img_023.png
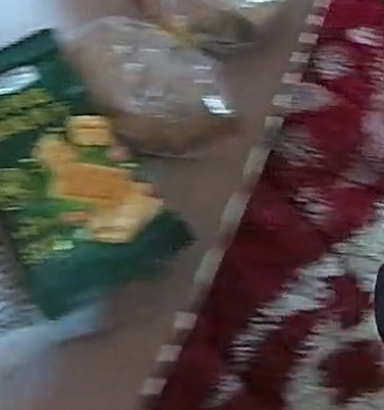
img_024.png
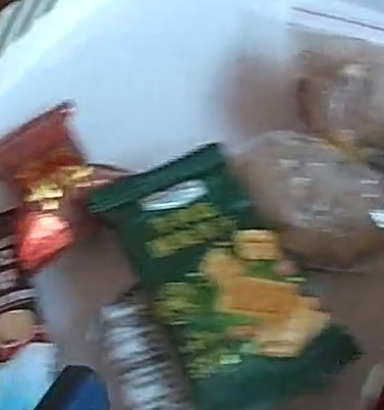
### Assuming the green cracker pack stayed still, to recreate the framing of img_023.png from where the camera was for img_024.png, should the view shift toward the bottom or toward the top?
toward the bottom

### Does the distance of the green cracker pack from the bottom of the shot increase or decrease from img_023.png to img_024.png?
decrease

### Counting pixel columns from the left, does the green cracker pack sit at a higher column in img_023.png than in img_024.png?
no

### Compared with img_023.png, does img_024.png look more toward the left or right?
left

